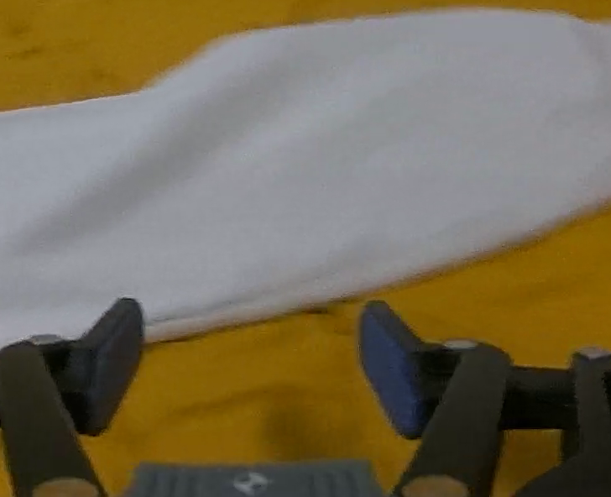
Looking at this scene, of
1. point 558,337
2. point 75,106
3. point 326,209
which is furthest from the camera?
point 75,106

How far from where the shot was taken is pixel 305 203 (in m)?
0.252

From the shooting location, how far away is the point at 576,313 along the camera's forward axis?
0.212 meters

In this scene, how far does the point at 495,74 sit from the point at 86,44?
235 mm

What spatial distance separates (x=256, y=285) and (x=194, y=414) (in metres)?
0.054

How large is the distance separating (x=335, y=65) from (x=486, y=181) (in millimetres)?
90

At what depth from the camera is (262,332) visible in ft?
0.745

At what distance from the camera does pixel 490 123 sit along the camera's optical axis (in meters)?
0.256

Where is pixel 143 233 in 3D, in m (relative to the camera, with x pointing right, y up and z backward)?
(-0.067, 0.005, -0.255)

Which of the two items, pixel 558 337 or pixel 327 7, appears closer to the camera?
pixel 558 337

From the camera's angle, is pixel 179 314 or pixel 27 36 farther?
pixel 27 36

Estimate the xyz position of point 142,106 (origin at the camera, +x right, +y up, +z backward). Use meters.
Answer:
(-0.079, 0.068, -0.290)

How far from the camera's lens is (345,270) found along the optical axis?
23.5cm

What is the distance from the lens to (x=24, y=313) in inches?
9.50

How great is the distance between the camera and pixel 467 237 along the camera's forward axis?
0.235 metres

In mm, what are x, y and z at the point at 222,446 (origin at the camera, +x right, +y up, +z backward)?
(-27, -68, -207)

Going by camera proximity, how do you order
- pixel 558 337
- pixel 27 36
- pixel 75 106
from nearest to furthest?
pixel 558 337, pixel 75 106, pixel 27 36

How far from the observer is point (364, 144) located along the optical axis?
26.1 cm

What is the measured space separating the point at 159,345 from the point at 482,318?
119 mm

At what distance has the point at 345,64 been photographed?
281 mm

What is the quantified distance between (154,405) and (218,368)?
0.027 metres

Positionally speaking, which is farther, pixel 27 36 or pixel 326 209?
pixel 27 36

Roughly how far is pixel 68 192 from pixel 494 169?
184mm
